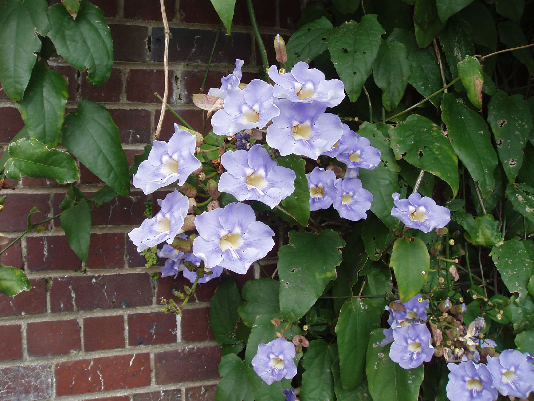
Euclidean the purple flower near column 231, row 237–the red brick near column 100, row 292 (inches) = 16.2
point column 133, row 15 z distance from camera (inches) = 31.5
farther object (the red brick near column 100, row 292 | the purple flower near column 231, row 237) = red brick
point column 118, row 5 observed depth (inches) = 31.2
